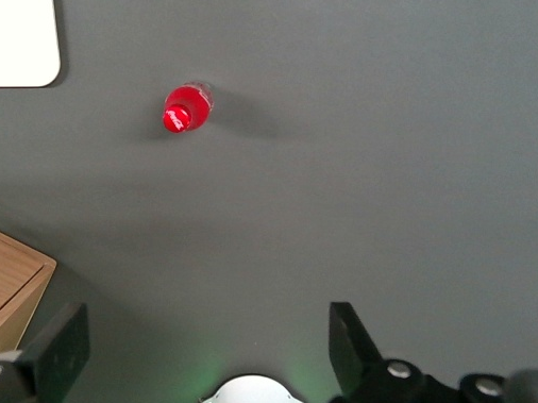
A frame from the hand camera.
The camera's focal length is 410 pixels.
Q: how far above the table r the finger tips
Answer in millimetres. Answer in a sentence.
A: The tips are 460 mm up.
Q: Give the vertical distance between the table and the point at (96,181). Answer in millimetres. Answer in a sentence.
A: Its height is 0 mm.
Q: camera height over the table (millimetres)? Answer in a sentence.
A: The camera is at 593 mm.
